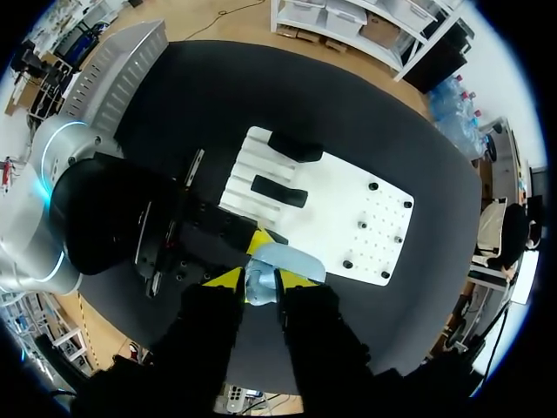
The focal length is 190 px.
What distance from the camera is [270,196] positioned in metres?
0.224

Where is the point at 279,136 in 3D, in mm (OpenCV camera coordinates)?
(15, -83, 218)

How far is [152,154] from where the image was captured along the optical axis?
0.248 meters

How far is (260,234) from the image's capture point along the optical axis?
0.121 meters

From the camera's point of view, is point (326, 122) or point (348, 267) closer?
point (348, 267)

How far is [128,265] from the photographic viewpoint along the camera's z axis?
24.1 centimetres

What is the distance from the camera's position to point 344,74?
0.841 feet

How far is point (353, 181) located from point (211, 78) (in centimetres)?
28.6

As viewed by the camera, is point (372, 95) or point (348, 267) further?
point (372, 95)

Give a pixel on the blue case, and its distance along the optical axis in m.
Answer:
(277, 262), 0.103 m

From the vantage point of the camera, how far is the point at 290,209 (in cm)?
24.2

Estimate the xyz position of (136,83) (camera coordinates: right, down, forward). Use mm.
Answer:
(-263, -241, 238)

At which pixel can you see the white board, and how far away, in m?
[348, 219], 0.242 m

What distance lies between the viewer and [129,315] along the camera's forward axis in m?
0.239

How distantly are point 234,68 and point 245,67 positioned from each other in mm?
20

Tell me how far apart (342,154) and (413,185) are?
0.154 m

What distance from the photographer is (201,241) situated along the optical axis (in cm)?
24.5

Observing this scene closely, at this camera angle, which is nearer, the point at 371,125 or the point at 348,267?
the point at 348,267

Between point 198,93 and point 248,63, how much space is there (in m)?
0.103
